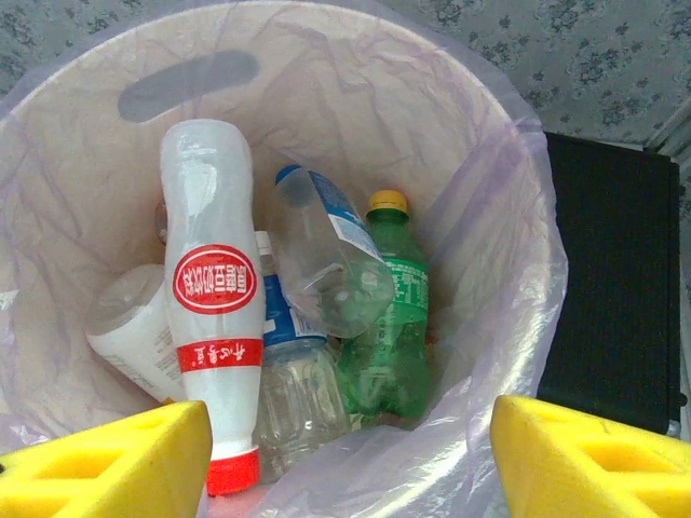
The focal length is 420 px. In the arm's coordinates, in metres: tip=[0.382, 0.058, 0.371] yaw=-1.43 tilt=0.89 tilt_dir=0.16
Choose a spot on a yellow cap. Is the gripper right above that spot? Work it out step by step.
Yellow cap: at (389, 201)
Spot straight below the gripper: (358, 440)
Gap right in the picture: about 0.026 m
Gap up in the picture: about 0.168 m
Picture right, in the arm's axes = (cos(yaw), sin(yaw)) = (cos(-1.43), sin(-1.43)) = (0.140, -0.990)
Picture up, in the arm's axes = (-sin(yaw), cos(yaw)) = (0.990, 0.140)
Move = gap right * picture right + gap up * picture up = 0.026 * (0.140, -0.990) + 0.168 * (0.990, 0.140) = (0.170, -0.002) m
New position = tip + move = (0.382, 0.058) + (0.170, -0.002) = (0.552, 0.056) m
Length of the move = sqrt(0.170^2 + (-0.002)^2) = 0.170 m
Lined up (within 0.02 m)? 0.170 >= 0.02, so no
